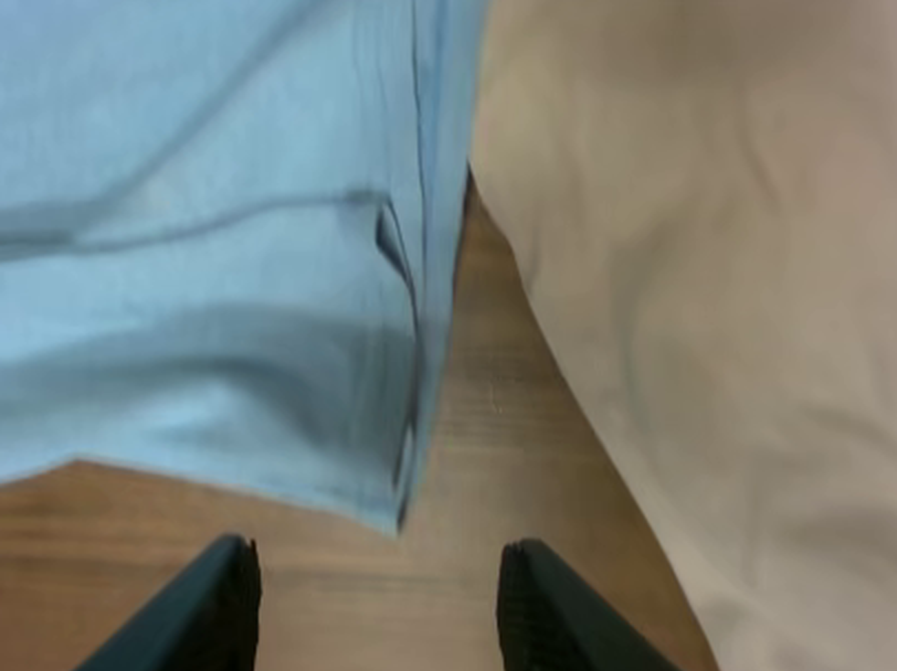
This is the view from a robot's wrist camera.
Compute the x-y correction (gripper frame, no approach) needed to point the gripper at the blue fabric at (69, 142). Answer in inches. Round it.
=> Left by 4 inches, up by 1 inch.
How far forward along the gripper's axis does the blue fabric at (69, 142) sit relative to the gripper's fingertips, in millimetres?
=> ~151 millimetres.
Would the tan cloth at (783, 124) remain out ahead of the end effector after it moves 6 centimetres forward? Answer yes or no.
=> Yes.
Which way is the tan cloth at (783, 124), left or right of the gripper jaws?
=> Right.
